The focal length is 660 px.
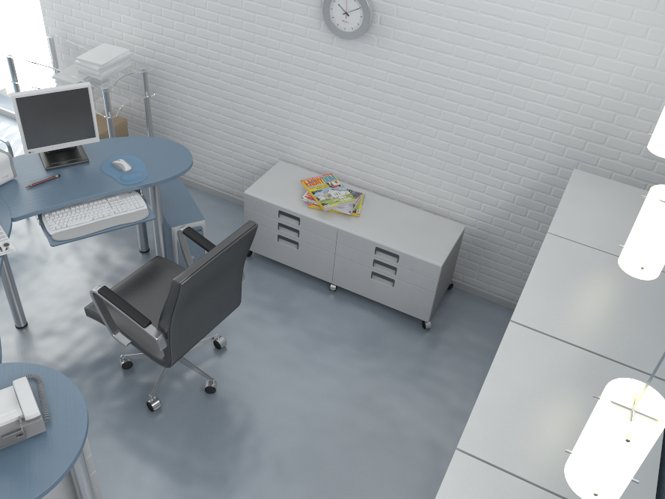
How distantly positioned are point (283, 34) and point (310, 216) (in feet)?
3.40

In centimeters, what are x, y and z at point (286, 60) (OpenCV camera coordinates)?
(-27, -109, 379)

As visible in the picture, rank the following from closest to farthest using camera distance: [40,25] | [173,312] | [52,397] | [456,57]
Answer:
[52,397] < [173,312] < [456,57] < [40,25]

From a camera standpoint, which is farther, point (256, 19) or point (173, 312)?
point (256, 19)

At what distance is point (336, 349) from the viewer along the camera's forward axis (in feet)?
11.9

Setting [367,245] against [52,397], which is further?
[367,245]

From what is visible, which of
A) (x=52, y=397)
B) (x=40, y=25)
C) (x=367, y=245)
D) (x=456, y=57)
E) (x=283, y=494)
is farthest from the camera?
(x=40, y=25)

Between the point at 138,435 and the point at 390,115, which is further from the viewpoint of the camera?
the point at 390,115

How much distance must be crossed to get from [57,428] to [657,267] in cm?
197

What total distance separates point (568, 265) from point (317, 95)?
1.89m

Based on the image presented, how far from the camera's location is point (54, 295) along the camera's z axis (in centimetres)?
378

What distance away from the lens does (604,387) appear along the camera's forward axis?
2062 millimetres

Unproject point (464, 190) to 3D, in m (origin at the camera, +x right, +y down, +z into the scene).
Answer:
(0.74, -0.33, 3.72)

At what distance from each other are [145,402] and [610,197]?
238cm

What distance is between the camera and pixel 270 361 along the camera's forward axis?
11.6 ft

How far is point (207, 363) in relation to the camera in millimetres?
3484

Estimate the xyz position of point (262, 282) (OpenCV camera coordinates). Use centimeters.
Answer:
(-42, 20, 399)

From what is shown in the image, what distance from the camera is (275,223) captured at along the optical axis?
153 inches

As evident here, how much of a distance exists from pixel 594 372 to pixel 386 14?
2.10 metres

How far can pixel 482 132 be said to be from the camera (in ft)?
11.4

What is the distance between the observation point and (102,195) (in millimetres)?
3293

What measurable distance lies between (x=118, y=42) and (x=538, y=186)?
2809mm

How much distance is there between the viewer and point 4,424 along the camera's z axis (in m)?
2.15
